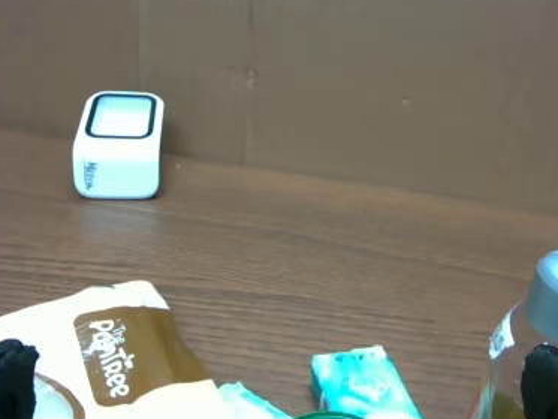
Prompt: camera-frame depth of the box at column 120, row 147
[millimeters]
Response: 514 mm

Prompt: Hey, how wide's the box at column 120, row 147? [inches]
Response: 3.5 in

